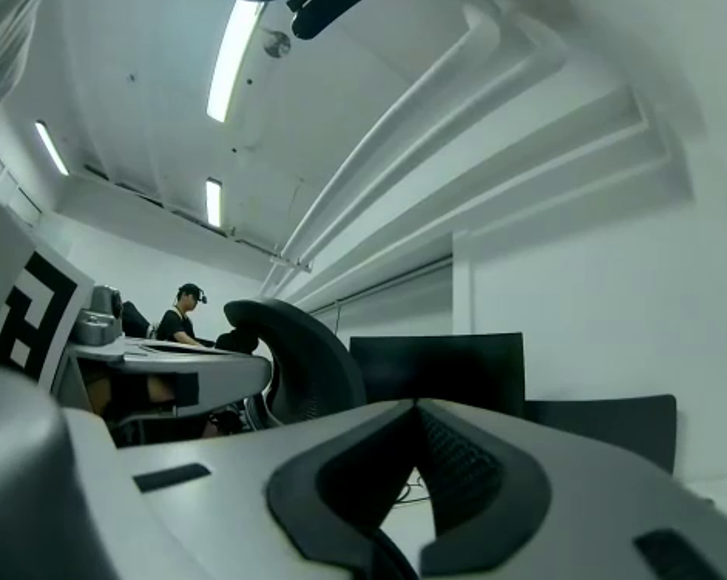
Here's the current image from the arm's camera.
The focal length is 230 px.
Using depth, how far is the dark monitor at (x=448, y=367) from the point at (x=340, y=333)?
174.0 centimetres or so.
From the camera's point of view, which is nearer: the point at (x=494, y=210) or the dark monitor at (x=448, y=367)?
The closer one is the dark monitor at (x=448, y=367).
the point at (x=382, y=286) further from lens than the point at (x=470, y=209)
yes
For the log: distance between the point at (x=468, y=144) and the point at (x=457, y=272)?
My estimate is 62.6 centimetres.
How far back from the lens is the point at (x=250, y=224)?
Maybe 394.6 centimetres.
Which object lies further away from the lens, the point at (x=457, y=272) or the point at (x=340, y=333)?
My answer is the point at (x=340, y=333).
